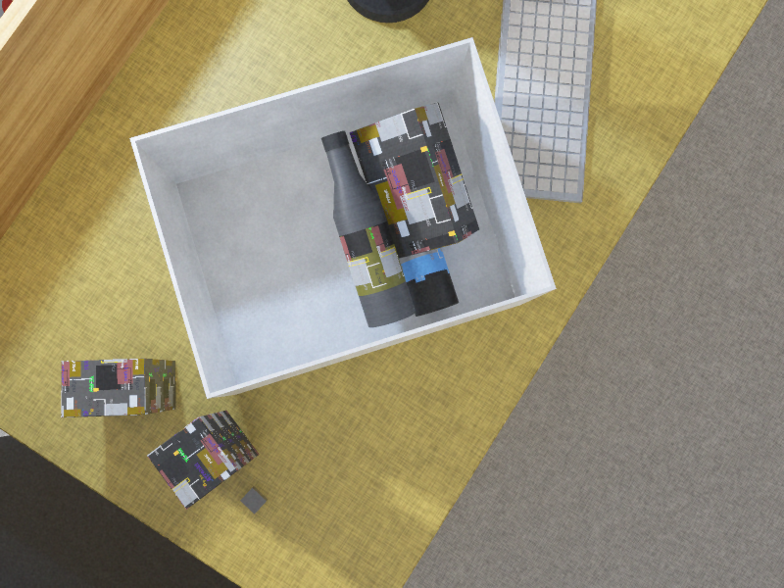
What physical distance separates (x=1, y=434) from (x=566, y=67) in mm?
1561

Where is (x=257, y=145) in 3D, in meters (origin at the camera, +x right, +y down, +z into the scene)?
(-0.173, -0.191, 1.127)

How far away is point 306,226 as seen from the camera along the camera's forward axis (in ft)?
3.885

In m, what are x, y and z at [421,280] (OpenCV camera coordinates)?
(0.038, -0.017, 1.124)

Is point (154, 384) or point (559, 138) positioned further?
point (559, 138)

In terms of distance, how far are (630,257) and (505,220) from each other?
1122 mm

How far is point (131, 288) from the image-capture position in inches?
46.12

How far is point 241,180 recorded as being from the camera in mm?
1187

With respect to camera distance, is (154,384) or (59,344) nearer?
(154,384)

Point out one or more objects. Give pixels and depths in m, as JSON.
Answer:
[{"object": "bottle", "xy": [367, 239], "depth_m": 1.017}]

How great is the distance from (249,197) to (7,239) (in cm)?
32.8

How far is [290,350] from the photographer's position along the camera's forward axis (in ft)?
3.832

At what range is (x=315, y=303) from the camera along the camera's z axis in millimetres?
1175

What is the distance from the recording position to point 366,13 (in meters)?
1.199

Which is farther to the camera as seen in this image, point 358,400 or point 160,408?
point 358,400

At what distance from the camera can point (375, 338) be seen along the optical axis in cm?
117.3

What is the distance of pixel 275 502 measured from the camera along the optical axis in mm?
1152

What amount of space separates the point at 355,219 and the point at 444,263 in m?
0.174
